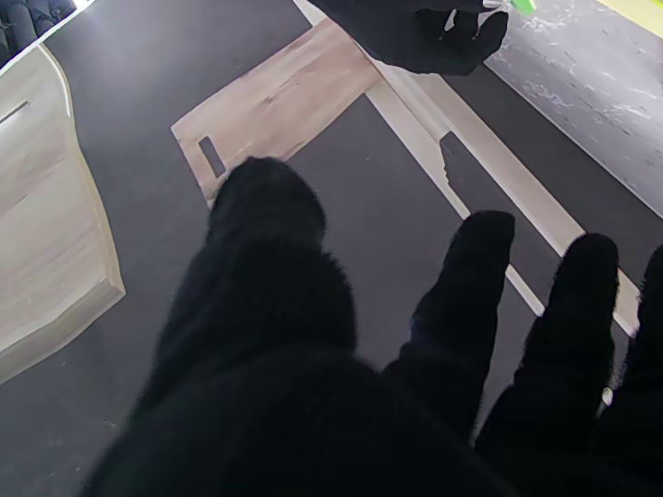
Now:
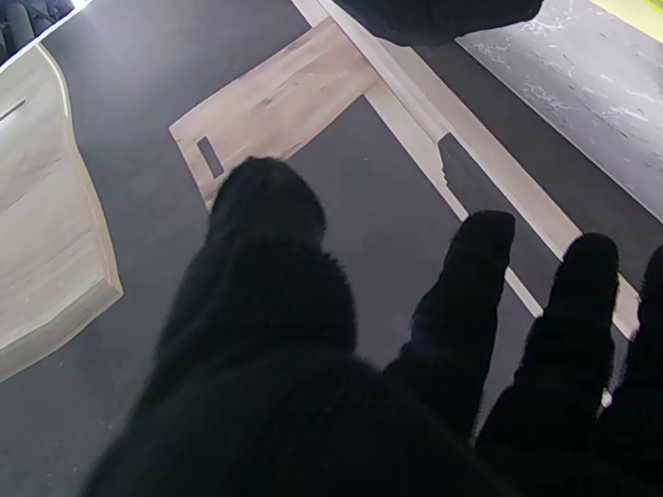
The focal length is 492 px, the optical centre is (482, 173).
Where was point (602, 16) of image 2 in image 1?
[603, 13]
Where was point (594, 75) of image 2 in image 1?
[595, 72]
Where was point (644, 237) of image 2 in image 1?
[647, 234]
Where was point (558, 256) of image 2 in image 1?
[559, 254]
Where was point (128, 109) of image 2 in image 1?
[130, 109]
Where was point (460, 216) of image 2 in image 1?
[462, 214]
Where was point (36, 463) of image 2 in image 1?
[40, 462]
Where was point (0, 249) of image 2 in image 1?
[3, 249]
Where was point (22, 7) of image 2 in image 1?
[24, 8]
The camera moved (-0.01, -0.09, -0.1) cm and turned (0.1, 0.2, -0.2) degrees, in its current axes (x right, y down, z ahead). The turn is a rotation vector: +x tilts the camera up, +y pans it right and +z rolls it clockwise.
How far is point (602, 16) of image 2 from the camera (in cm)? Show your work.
Match in image 1: (603, 13)
Lens distortion: small
Without the rotation = (603, 13) rotated by (-0.1, -0.2, 0.2) degrees = (602, 15)
Parallax in y = 15 − 16 = -1 px, too small to triangulate
Depth ≈ 29.2 cm
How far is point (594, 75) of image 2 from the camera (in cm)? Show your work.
Match in image 1: (595, 72)
Lens distortion: small
Without the rotation = (595, 72) rotated by (-0.1, -0.2, 0.2) degrees = (594, 73)
Parallax in y = 73 − 75 = -2 px, too small to triangulate
Depth ≈ 37.2 cm
